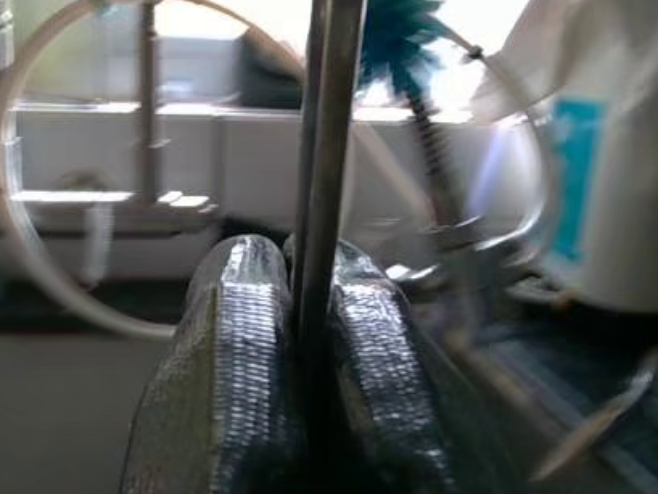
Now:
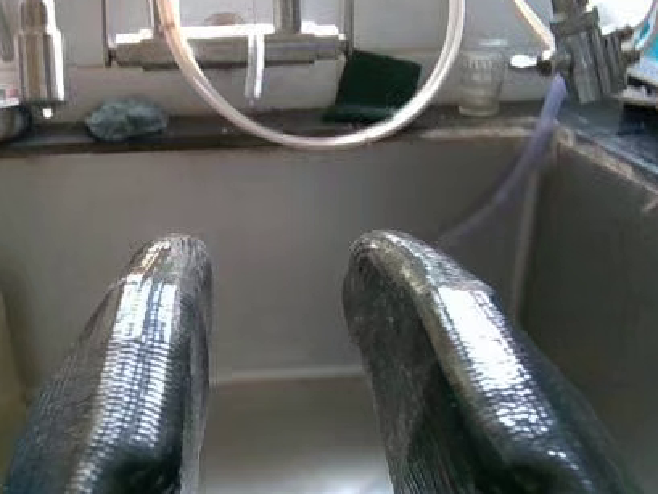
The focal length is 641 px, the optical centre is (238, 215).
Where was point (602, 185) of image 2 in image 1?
[497, 407]
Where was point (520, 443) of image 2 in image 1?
on the gripper
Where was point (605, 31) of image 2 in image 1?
[485, 246]
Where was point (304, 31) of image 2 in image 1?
[164, 200]
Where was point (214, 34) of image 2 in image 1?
[59, 199]
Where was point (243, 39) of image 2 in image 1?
[90, 208]
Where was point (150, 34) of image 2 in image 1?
out of view
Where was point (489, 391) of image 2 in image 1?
on the gripper
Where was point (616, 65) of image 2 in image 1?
[503, 284]
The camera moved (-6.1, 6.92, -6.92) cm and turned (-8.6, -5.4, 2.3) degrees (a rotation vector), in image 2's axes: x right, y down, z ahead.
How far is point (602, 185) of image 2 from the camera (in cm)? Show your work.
In image 1: (497, 407)
Lens distortion: small
Corrected for the turn = (497, 407) rotated by (8.6, 5.4, -2.3) degrees = (566, 300)
Disparity in y = 300 − 185 = 115 px
Pixels from centre = 300 − 215 = 85 px
Depth = (focal length × move down − pixels from centre × move ahead) / disparity = (641 × 6.92 − 85 × (-6.92)) / 115 = (4435.72 − (-588.2)) / 115 = 5023.92 / 115 = 43.7 cm
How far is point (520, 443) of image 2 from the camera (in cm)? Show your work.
In image 1: it moves with the camera, so can't triangulate
Estimated depth ≈ 5.5 cm
